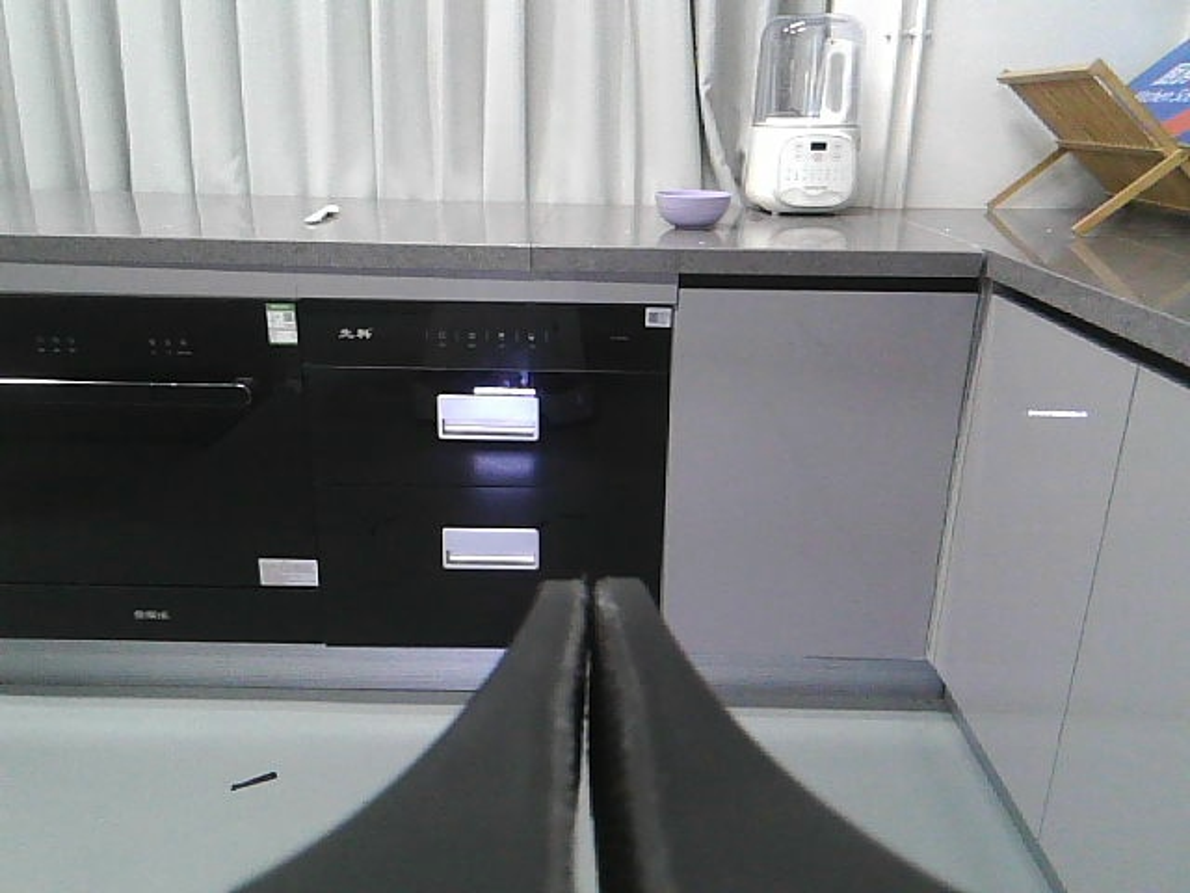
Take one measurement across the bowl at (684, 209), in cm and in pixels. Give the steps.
Physical size ≈ 11.3 cm
Edges: (659, 209), (726, 209)
Size in the image = 726 − 659 = 67 px
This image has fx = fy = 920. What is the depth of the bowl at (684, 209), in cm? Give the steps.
Distance from the camera = focal length × physical size ÷ size in the image = 920 × 11.3 ÷ 67 = 155.2 cm
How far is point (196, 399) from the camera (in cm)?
147.2
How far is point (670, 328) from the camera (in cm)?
144.1
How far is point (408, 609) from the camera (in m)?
1.618
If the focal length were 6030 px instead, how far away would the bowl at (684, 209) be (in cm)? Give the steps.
Distance from the camera = focal length × physical size ÷ size in the image = 6030 × 11.3 ÷ 67 = 1017.0 cm
